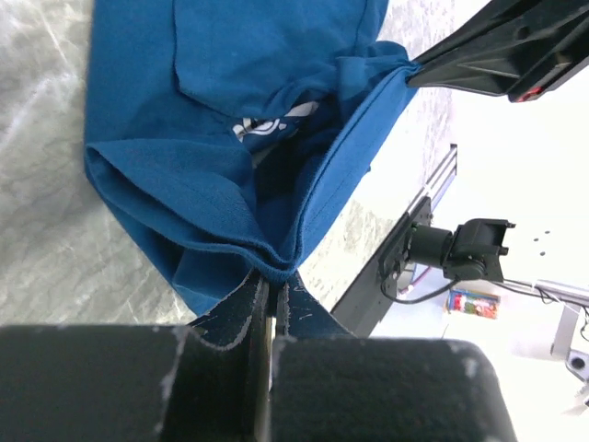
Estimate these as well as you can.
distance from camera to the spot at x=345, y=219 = 16.4 in.
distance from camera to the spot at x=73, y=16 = 6.5 in.
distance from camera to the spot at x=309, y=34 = 11.1 in.
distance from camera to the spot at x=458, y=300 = 37.9 in.
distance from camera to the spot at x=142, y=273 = 8.7 in.
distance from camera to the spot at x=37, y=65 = 6.2 in.
